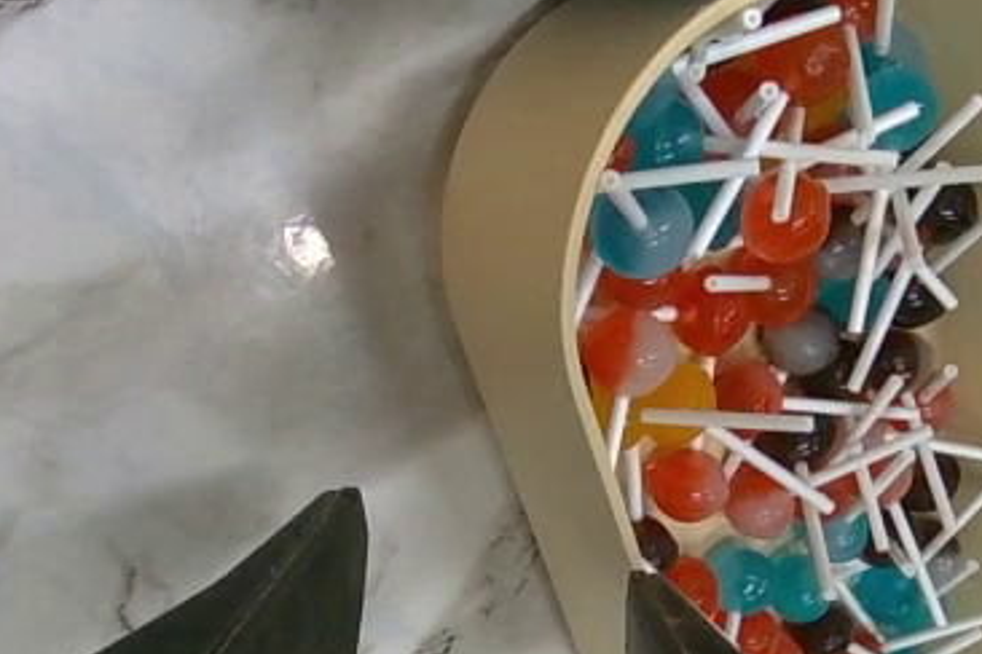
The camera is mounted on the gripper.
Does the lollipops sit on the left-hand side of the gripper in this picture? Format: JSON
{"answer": false}
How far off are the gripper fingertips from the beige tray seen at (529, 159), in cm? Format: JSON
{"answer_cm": 6.0}
